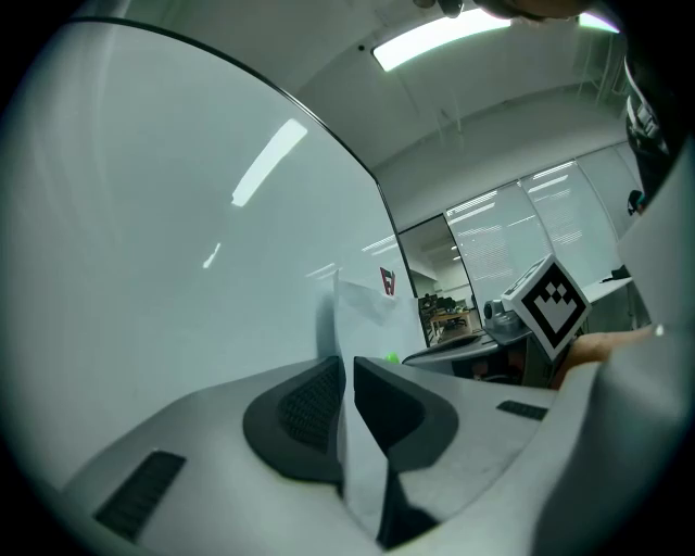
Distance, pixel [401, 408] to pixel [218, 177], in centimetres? 16.3cm
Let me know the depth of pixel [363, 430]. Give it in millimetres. 104mm
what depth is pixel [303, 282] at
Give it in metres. 0.112m
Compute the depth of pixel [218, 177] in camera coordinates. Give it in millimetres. 76mm
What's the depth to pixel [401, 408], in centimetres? 6.3cm
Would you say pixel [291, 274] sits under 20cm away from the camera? yes
